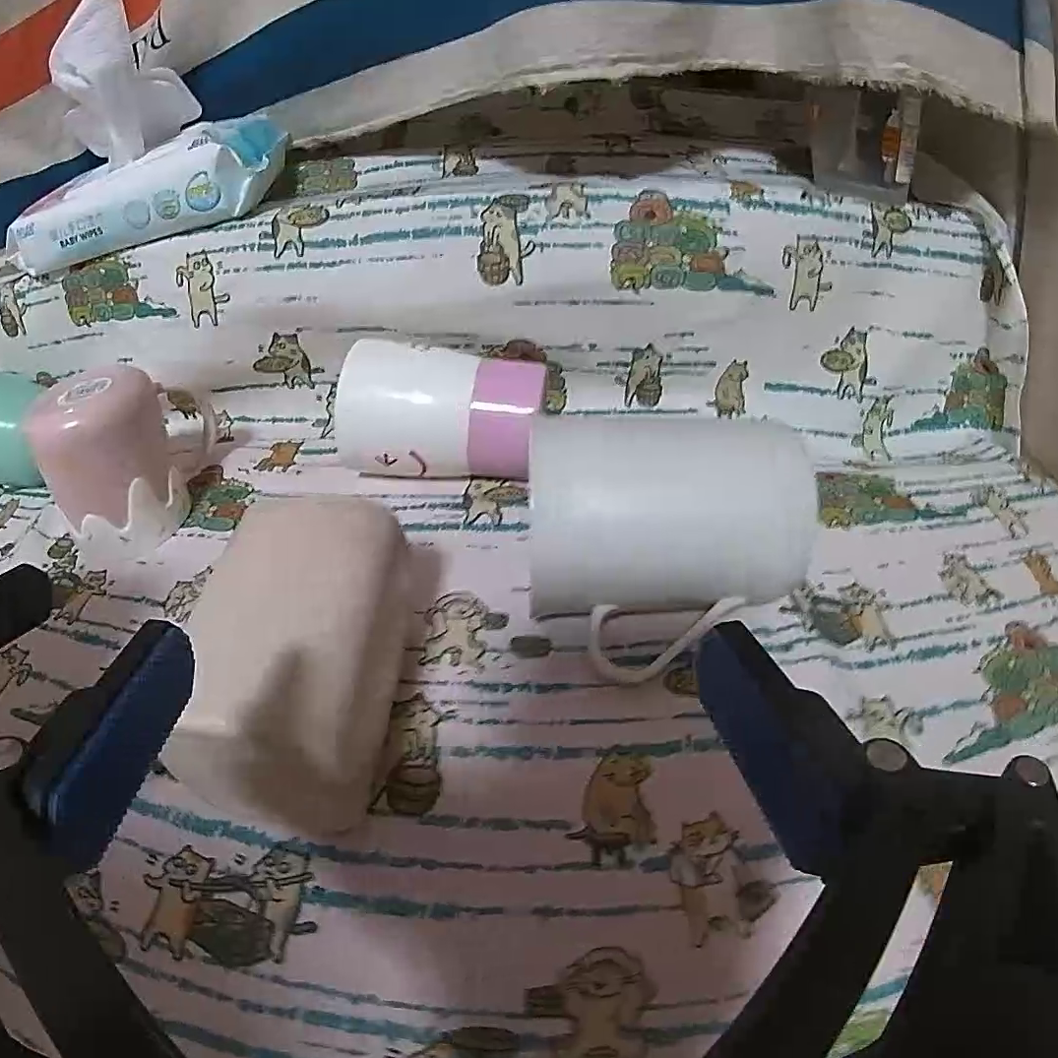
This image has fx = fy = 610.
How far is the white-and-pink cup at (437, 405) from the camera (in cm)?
32.6
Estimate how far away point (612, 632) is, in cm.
23.5
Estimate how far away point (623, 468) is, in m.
0.207
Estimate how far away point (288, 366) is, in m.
0.401
